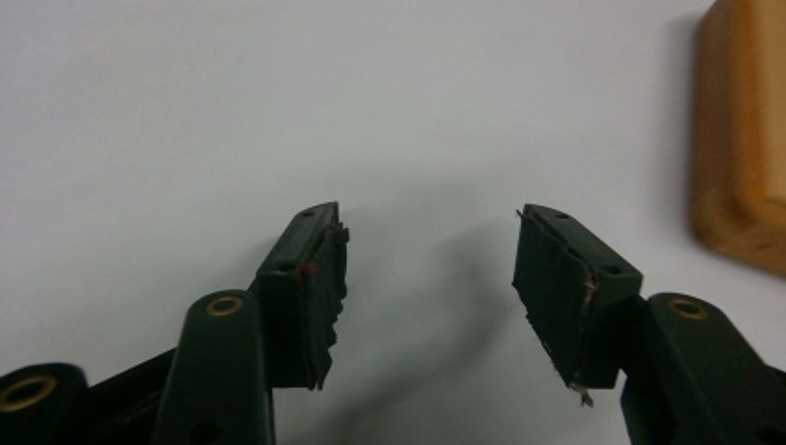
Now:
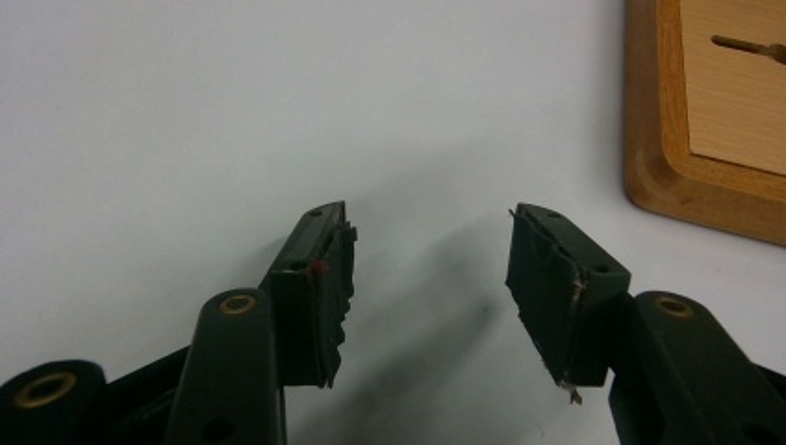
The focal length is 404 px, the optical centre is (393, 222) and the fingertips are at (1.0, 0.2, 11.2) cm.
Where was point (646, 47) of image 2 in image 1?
[717, 91]
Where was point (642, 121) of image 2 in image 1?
[713, 162]
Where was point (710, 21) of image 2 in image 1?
out of view
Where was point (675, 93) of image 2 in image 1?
[752, 137]
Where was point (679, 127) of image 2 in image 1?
[756, 169]
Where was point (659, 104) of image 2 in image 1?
[731, 145]
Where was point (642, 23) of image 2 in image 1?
[713, 68]
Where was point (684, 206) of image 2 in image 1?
[762, 251]
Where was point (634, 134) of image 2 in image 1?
[702, 174]
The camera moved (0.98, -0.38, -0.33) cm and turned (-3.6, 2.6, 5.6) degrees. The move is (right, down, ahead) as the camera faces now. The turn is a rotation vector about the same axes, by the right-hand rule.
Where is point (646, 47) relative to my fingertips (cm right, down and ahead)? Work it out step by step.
In image 1: (717, 91)
Lens distortion: small
Without the rotation = (717, 91) rotated by (3.6, -2.6, -5.6) degrees = (680, 37)
Disparity in x = 680 - 646 = 34 px
Pixels from centre = 680 - 393 = 287 px
Depth = (focal length · move right - pixels from centre · move ahead) / disparity = (404 · 0.98 - 287 · (-0.33)) / 34 = (395.92 - (-94.71)) / 34 = 490.63 / 34 = 14.4 cm
Right of the camera = (x - centre x) · depth / focal length = (646 - 393) · 14.4 / 404 = 9.0 cm
Down from the camera = (y - centre y) · depth / focal length = (47 - 222) · 14.4 / 404 = -6.2 cm
Offset = (right, down, depth) - fingertips = (9.0, -6.2, 14.4) - (1.0, 0.2, 11.2) = (8.0, -6.4, 3.2) cm
If I closed now, would that point be between the fingertips? no
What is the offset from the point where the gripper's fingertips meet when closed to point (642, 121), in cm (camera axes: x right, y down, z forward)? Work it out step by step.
In image 1: (713, 162)
Lens distortion: small
Without the rotation = (713, 162) rotated by (3.6, -2.6, -5.6) degrees = (680, 109)
Disparity in x = 680 - 642 = 38 px
Pixels from centre = 680 - 393 = 287 px
Depth = (focal length · move right - pixels from centre · move ahead) / disparity = (404 · 0.98 - 287 · (-0.33)) / 38 = (395.92 - (-94.71)) / 38 = 490.63 / 38 = 12.9 cm
Right of the camera = (x - centre x) · depth / focal length = (642 - 393) · 12.9 / 404 = 8.0 cm
Down from the camera = (y - centre y) · depth / focal length = (121 - 222) · 12.9 / 404 = -3.2 cm
Offset = (right, down, depth) - fingertips = (8.0, -3.2, 12.9) - (1.0, 0.2, 11.2) = (7.0, -3.4, 1.7) cm
If I closed now, would that point be between the fingertips? no
